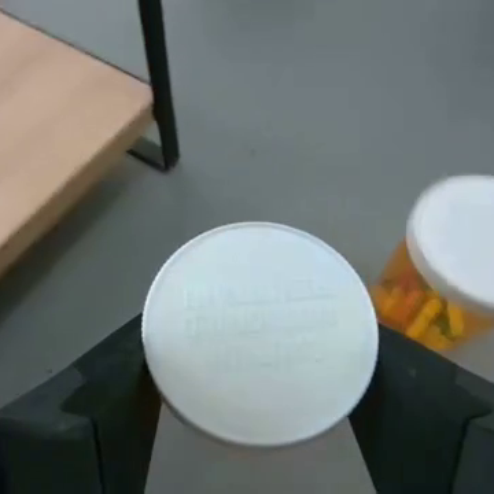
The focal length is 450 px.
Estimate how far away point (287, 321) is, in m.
0.076
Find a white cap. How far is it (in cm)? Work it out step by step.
Pixel: (258, 323)
Edge pixels: (143, 334), (376, 334)
Span in the image = 376 - 143 = 233 px
Actual span ≈ 4.0 cm
Distance from the camera = focal length × actual span / span in the image = 450 × 4.0 / 233 = 7.7 cm
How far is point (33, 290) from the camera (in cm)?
19.0
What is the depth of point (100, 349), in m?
0.082
